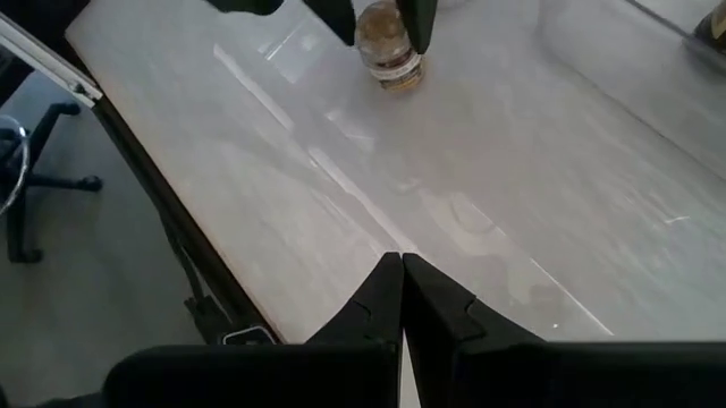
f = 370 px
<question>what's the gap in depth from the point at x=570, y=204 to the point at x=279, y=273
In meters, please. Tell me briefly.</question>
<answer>My estimate is 0.048 metres.</answer>
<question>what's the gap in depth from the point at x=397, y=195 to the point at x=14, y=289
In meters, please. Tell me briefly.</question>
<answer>My estimate is 1.255 metres.</answer>
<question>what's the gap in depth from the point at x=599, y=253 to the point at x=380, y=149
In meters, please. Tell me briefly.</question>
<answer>My estimate is 0.052 metres.</answer>
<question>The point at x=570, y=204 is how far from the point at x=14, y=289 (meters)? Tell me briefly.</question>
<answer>2.089 metres or so.</answer>
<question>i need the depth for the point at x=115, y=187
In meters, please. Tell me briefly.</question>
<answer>Close to 1.450 metres.</answer>
